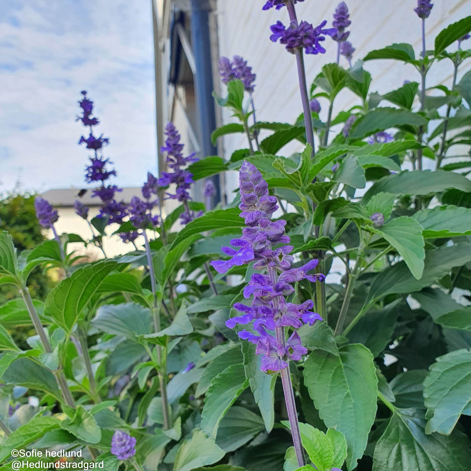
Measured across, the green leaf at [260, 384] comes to 30 mm.
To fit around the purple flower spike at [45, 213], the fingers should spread 17 mm.
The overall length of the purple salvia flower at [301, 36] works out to 43 mm.
